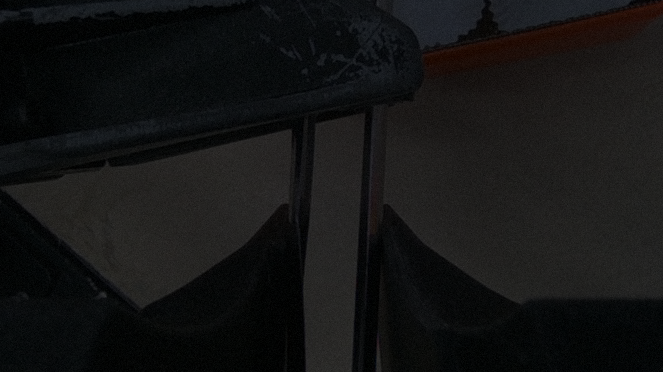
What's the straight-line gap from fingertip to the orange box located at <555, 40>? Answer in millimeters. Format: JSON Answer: {"value_mm": 157}
